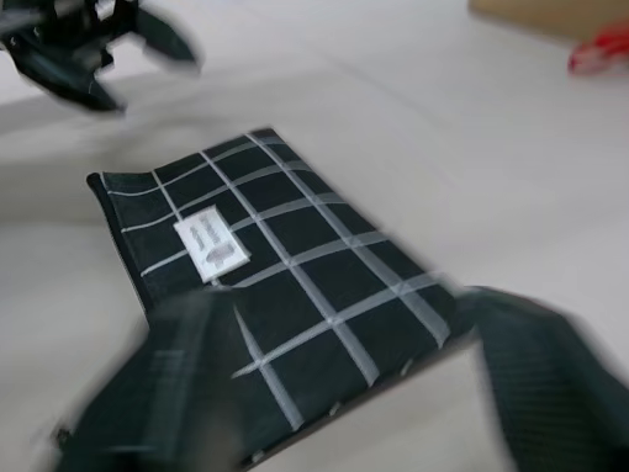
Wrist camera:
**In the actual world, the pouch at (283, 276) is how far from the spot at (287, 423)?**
7.2 cm

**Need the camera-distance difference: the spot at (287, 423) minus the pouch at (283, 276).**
-5.2 cm

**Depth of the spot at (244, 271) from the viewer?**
23.0 cm

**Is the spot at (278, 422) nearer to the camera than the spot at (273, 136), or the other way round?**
the spot at (278, 422)

